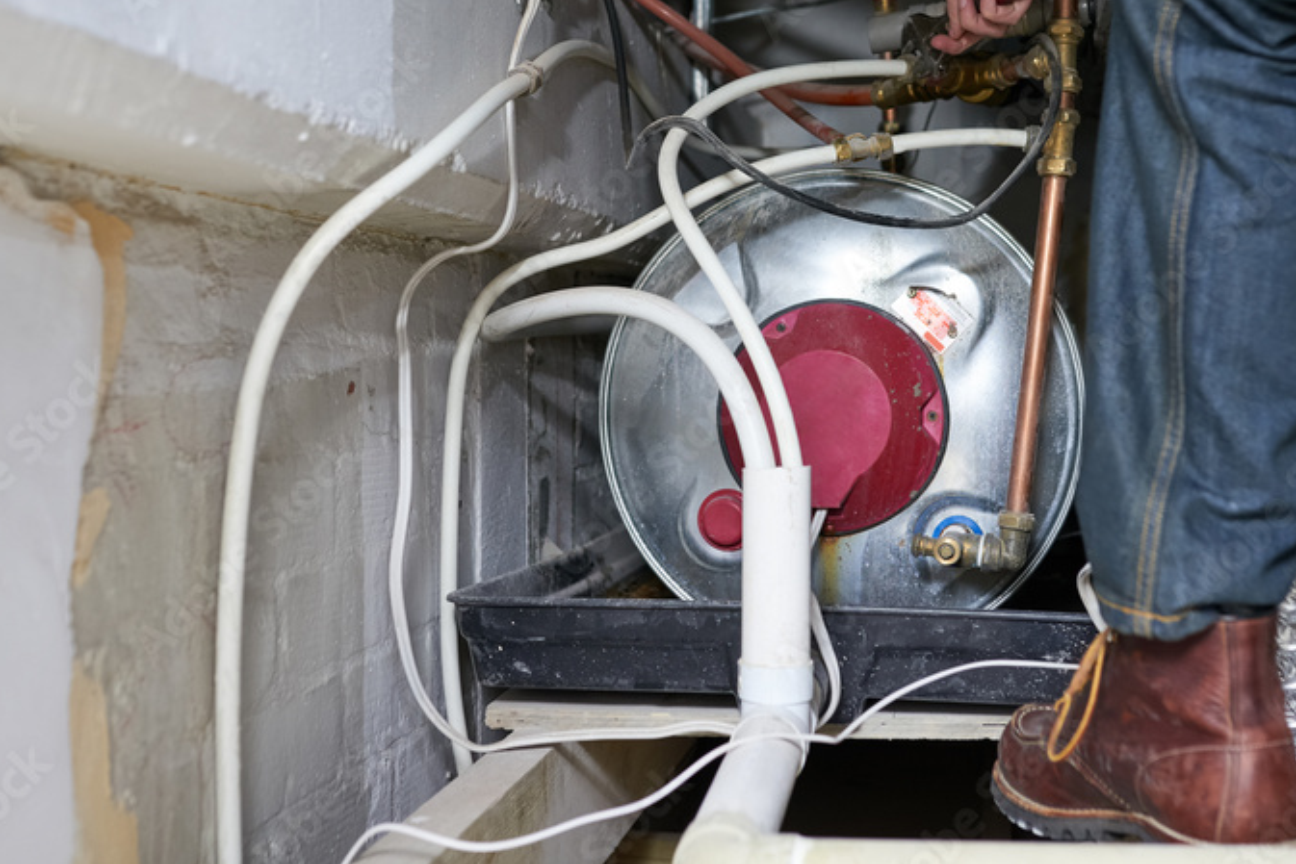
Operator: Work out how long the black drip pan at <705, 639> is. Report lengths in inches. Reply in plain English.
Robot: At its longest, the black drip pan at <705, 639> measures roughly 24.4 inches.
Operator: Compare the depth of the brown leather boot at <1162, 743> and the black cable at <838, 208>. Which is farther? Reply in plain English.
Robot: Checking the brown leather boot at <1162, 743> against the black cable at <838, 208>, the farther from the camera turns out to be the black cable.
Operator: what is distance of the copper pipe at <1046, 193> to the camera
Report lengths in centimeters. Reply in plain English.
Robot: The camera sees the copper pipe at <1046, 193> at a depth of 150.3 centimeters.
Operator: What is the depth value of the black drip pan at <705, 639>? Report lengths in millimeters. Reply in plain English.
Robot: Along the camera's viewing axis, the black drip pan at <705, 639> is 1379 millimeters out.
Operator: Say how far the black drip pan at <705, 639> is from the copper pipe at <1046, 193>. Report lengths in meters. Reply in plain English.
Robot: The 3D distance between the black drip pan at <705, 639> and the copper pipe at <1046, 193> comes to 0.591 meters.
